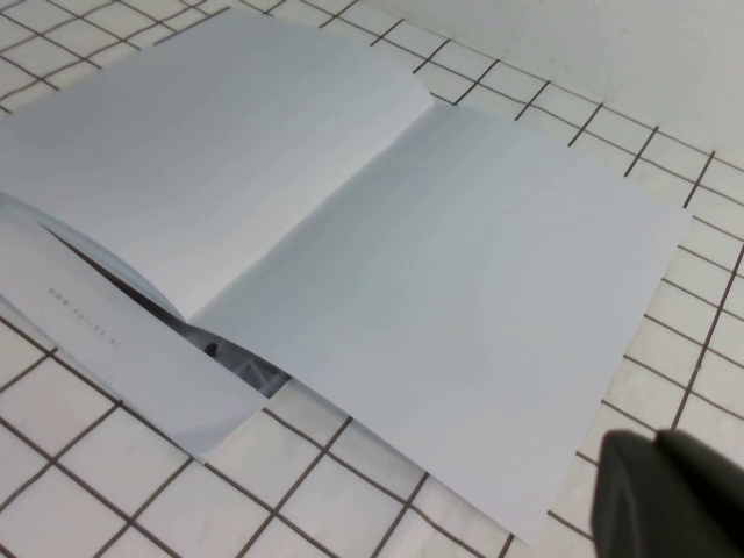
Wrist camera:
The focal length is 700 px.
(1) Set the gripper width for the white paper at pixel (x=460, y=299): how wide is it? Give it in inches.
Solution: 8.3 inches
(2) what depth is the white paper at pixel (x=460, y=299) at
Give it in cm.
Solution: 42.5 centimeters
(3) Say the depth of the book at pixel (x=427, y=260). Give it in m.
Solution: 0.442 meters
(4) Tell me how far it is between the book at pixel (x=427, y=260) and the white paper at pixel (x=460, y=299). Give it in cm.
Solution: 3.5 centimeters
